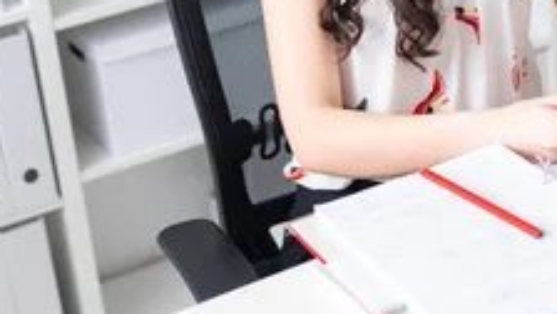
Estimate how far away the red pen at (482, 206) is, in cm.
142.8
